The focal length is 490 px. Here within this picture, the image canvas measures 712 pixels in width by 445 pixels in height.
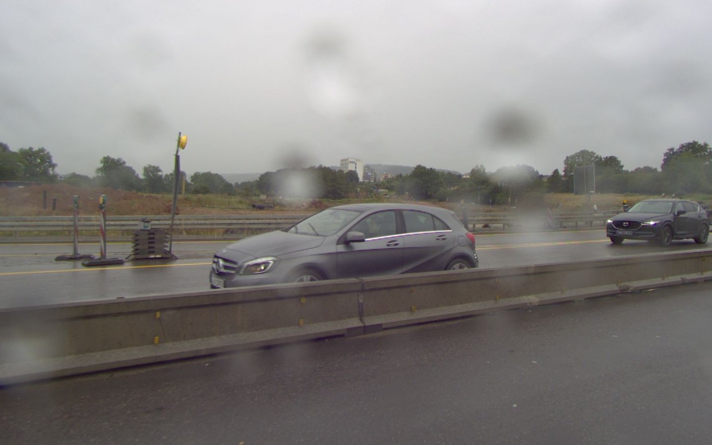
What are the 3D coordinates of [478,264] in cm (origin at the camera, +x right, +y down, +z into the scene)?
(166, 55, 684)

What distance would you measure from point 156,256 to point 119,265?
1687mm

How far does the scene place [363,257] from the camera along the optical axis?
22.1 feet

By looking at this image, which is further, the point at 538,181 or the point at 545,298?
the point at 538,181

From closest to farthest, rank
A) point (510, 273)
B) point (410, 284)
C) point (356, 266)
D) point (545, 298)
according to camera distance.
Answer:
1. point (410, 284)
2. point (356, 266)
3. point (510, 273)
4. point (545, 298)

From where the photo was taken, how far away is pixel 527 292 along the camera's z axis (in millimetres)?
7334

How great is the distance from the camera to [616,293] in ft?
27.5

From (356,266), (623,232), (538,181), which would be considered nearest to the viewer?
(356,266)

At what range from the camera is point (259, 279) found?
654cm

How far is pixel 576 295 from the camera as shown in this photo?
7.84m

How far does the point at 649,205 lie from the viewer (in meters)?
18.0

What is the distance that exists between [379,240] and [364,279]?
4.10ft

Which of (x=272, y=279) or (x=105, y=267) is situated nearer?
(x=272, y=279)

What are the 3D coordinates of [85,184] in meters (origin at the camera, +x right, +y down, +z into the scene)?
(-41.71, -5.68, 73.38)

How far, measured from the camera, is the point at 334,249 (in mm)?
6477

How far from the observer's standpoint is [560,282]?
757 centimetres

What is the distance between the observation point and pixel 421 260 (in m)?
7.34

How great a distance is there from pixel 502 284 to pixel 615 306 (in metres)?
2.59

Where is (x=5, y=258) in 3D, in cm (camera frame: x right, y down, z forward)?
(-757, 77, 1027)

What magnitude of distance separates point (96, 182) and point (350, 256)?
7878 centimetres

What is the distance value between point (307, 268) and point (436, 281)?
1655mm

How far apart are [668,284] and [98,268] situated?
1129cm

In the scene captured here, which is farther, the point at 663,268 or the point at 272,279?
the point at 663,268
